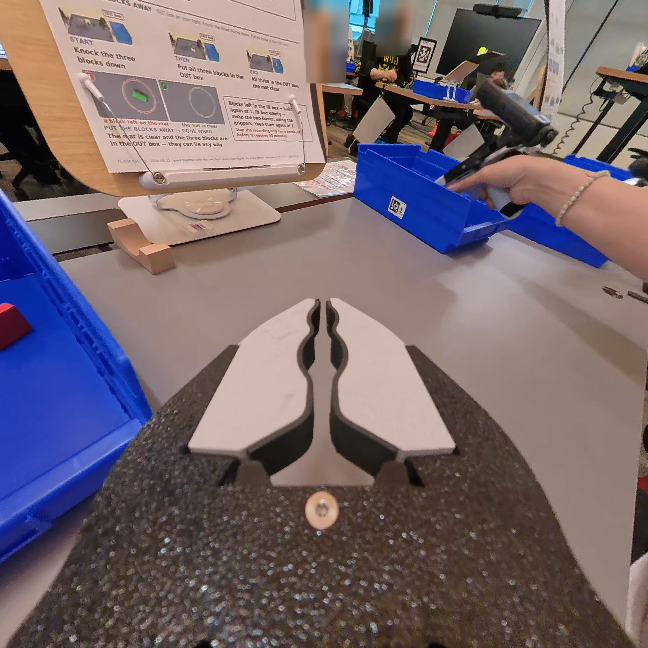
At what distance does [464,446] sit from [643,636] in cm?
32.2

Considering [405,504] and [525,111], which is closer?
[405,504]

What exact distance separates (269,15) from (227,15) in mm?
59

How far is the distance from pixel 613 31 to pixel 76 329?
8480mm

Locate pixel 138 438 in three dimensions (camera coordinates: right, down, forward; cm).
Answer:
(-4.4, 2.7, 6.5)

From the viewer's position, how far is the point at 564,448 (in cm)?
26.7

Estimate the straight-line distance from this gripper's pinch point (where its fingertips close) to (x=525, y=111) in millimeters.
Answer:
462

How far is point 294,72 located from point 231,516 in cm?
50.1

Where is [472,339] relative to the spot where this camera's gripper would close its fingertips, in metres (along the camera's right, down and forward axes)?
(0.196, 0.031, 0.214)

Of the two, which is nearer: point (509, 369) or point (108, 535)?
point (108, 535)

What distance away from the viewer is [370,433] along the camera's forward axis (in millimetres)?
66

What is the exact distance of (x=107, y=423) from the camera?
0.212 m

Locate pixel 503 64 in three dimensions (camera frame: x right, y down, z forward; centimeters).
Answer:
(272.8, -394.3, 412.7)

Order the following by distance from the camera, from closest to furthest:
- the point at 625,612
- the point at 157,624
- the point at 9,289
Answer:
the point at 157,624, the point at 625,612, the point at 9,289

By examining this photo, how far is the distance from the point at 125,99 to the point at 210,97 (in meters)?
0.090

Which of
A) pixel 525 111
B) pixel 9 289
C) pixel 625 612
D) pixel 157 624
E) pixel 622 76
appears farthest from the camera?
pixel 622 76

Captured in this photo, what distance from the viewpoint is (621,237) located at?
0.321 metres

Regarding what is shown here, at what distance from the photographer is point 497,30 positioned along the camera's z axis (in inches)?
188.21

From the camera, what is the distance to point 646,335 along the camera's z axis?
43.4 centimetres

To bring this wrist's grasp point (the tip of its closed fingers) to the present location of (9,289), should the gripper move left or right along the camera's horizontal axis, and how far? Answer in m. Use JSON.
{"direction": "left", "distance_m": 0.327}

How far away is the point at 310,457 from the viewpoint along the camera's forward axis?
0.222m

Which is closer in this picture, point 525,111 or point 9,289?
point 9,289

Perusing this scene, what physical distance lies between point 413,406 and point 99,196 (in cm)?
59.0

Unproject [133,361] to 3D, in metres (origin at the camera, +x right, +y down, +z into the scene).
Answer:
(-0.178, 0.035, 0.254)

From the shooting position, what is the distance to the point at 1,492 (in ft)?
0.572

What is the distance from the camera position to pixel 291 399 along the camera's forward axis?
75 millimetres

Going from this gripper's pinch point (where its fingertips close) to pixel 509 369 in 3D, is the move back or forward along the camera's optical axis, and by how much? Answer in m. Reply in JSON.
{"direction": "forward", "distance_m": 0.188}
